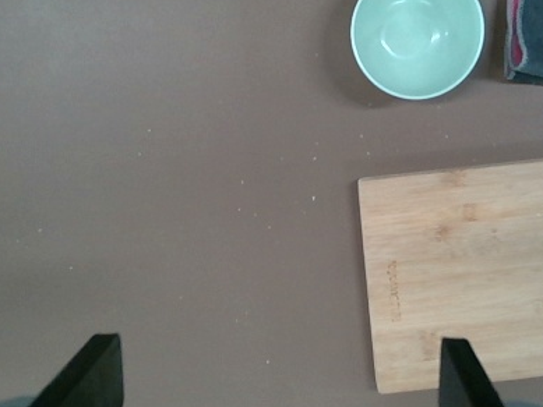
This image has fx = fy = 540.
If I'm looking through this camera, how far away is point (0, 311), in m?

Looks like 0.613 m.

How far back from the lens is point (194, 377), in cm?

Maybe 61.8 cm.

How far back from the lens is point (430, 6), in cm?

Roughly 47.9 cm from the viewpoint.

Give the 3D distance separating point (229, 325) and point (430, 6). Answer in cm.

The distance is about 38.7 cm.

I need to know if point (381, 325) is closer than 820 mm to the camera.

yep

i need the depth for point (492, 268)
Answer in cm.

About 54.8 cm.

